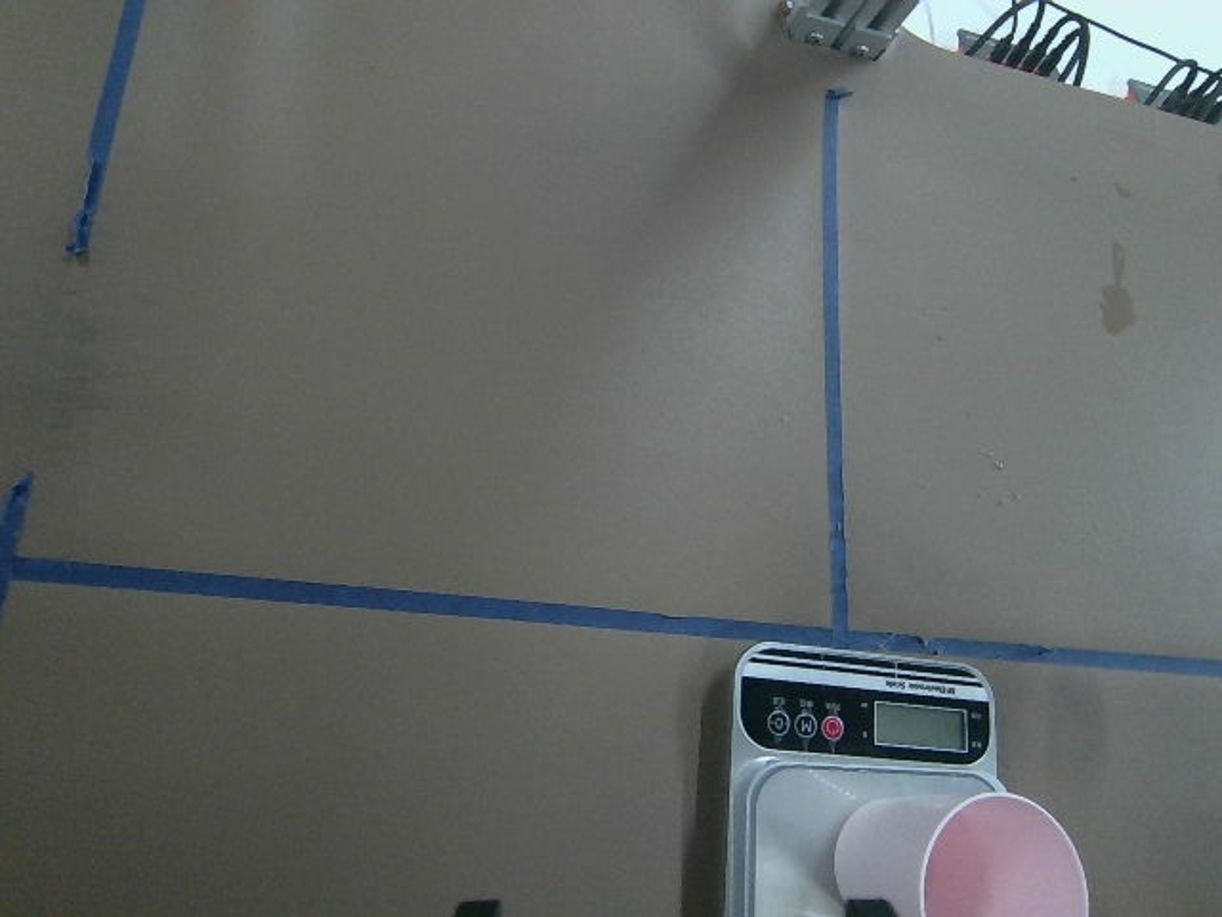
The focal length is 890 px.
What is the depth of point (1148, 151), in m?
0.63
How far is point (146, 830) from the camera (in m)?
0.37
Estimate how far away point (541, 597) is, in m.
0.44
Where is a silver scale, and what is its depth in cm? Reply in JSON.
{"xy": [842, 730], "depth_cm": 44.6}
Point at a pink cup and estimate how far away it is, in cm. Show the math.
Pixel: (986, 854)
Endpoints: (835, 854), (1075, 854)
Size in pixels = 1075 - 835 = 240 px
Actual size ~ 9.9 cm
Depth = focal length * actual size / size in pixels = 890 * 9.9 / 240 = 36.7 cm
